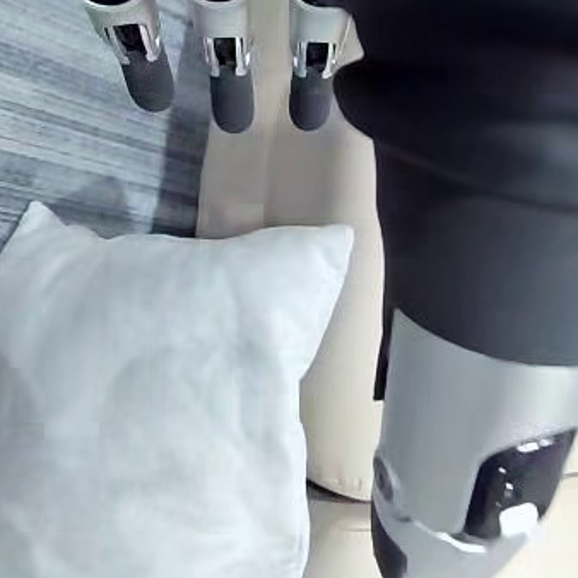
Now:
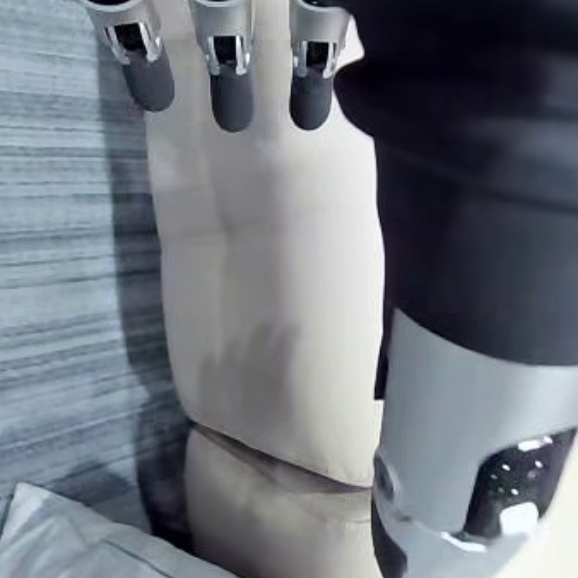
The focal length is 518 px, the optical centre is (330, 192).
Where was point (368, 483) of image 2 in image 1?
[367, 495]
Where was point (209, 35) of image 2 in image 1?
on the gripper
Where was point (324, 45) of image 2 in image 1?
on the gripper
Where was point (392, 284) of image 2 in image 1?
on the gripper
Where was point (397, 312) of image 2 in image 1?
on the gripper
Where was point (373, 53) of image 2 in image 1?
on the gripper
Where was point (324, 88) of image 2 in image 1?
on the gripper
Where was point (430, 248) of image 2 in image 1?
on the gripper
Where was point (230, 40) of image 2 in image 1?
on the gripper
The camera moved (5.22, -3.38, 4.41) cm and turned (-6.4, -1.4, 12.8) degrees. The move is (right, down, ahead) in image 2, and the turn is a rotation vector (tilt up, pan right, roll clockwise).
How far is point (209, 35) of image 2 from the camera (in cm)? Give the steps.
Same point in image 1: it moves with the camera, so can't triangulate
Estimated depth ≈ 15.9 cm
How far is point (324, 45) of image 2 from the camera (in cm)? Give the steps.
Same point in image 1: it moves with the camera, so can't triangulate
Estimated depth ≈ 14.1 cm
